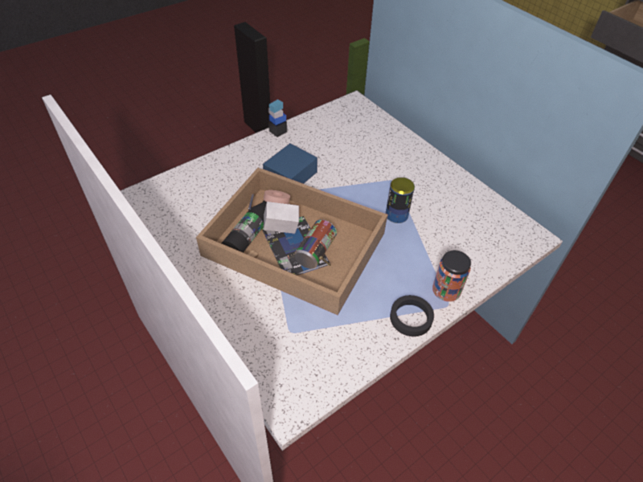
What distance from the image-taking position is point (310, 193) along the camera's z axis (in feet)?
4.742

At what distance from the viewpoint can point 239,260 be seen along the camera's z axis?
4.247ft

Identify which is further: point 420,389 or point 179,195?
point 420,389

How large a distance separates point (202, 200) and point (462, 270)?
2.486ft

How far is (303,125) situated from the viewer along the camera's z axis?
1747 millimetres

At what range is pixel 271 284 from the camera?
4.276ft

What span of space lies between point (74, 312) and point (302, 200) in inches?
41.77

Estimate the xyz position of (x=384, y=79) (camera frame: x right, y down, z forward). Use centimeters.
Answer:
(22.0, -56.2, 181.8)

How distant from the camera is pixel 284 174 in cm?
149.3

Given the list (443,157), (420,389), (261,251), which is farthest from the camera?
(420,389)

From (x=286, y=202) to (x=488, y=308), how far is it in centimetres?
95.0

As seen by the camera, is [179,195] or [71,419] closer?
[179,195]

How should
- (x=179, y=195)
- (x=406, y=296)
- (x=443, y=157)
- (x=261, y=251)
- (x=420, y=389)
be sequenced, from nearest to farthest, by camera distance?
(x=406, y=296)
(x=261, y=251)
(x=179, y=195)
(x=443, y=157)
(x=420, y=389)

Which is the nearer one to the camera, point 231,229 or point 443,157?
point 231,229

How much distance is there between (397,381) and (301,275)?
0.690m

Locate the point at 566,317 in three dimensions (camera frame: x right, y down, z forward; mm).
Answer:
(933, 293, 1989)

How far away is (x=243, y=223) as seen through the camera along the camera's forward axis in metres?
1.363

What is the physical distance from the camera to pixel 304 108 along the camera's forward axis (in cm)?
283.4

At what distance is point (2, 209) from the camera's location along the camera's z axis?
228.9 cm

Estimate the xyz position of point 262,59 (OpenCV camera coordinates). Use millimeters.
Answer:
(-264, -810, 2332)

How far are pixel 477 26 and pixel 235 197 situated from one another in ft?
2.616

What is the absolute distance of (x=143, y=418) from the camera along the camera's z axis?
1.694 meters

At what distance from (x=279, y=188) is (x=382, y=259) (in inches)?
14.42
